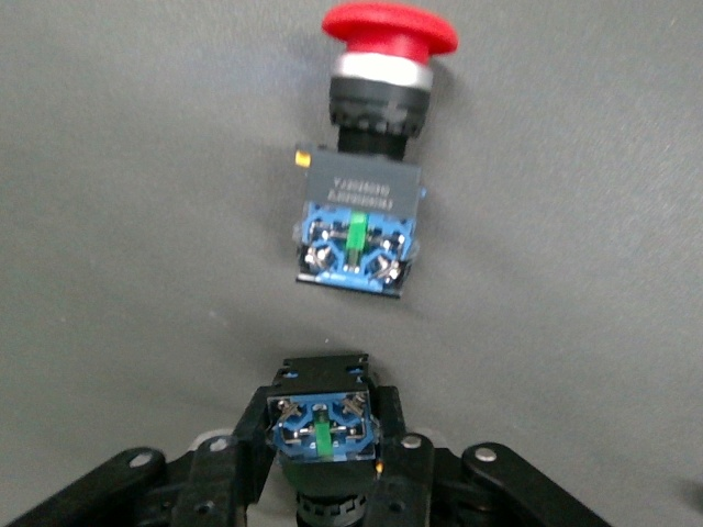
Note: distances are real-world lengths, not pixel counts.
Input: Between pixel (292,75) and pixel (177,114), how far is it?
Output: approximately 43 mm
Input: Which is closer to where the photo was taken from, pixel (567,441) or the button at (325,424)?
Output: the button at (325,424)
Input: Work out how far pixel (292,75) is from the camera's viewpoint.
Output: approximately 143 mm
Input: Depth reading at pixel (469,269)?
Output: approximately 153 mm
Input: what is distance of pixel (286,165) to the camera
Output: approximately 149 mm
Input: Is pixel (489,331) less than 390 mm out from the lens? Write 1 for yes and 0 for no.
Output: 1
Input: distance between pixel (286,165) and the button at (325,424)?
Output: approximately 89 mm
Input: Depth reading at pixel (215,278)?
Output: approximately 160 mm
